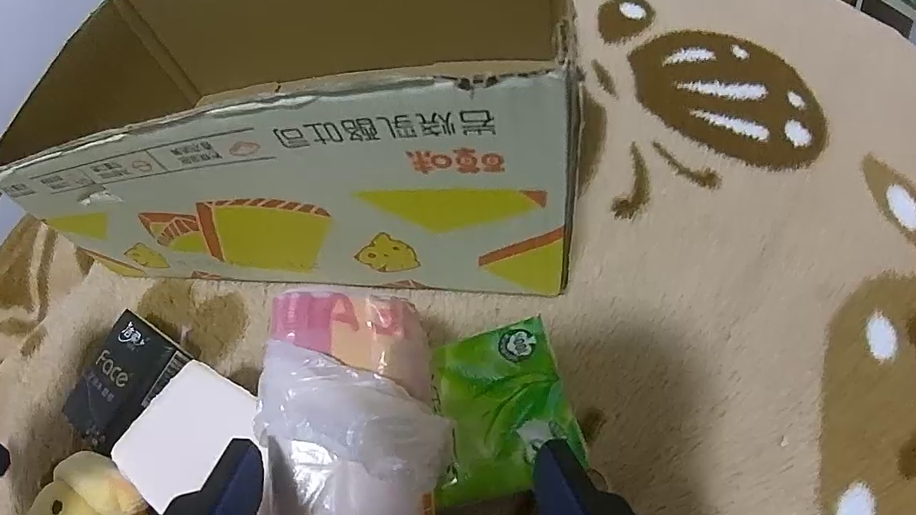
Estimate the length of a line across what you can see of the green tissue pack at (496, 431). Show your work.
Real size ≈ 5.1 cm
Opposite edges: (467, 338), (515, 491)
Size in the image = √((515 - 467)² + (491 - 338)²) = 160 px
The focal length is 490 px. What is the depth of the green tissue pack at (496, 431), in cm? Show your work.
Depth = focal length · real size / size in the image = 490 · 5.1 / 160 = 15.6 cm
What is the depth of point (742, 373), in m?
0.152
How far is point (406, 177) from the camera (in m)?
0.129
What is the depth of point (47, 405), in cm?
22.8
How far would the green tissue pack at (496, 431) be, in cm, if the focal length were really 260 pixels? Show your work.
Depth = focal length · real size / size in the image = 260 · 5.1 / 160 = 8.3 cm
